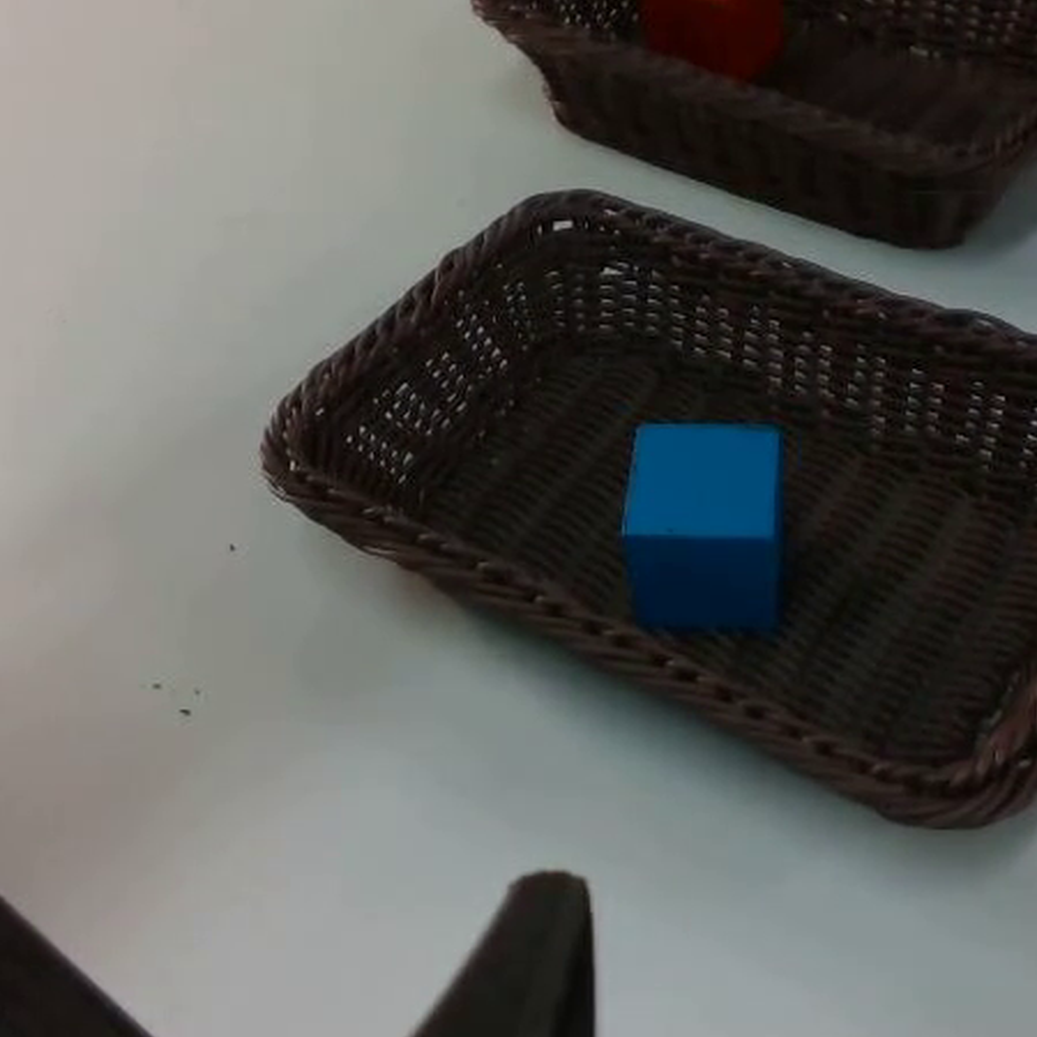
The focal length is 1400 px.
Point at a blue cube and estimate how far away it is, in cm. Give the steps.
Pixel: (704, 508)
Opposite edges: (701, 425), (701, 627)
Span in pixels = 627 - 425 = 202 px
Physical span ≈ 6.9 cm
Distance = focal length × physical span / span in pixels = 1400 × 6.9 / 202 = 47.8 cm
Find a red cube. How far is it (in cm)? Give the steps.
Pixel: (724, 31)
Opposite edges: (646, 35), (782, 35)
Span in pixels = 782 - 646 = 136 px
Physical span ≈ 6.8 cm
Distance = focal length × physical span / span in pixels = 1400 × 6.8 / 136 = 70.0 cm
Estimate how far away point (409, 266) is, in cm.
65.2
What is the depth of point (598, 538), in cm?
51.4
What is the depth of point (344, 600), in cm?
51.9
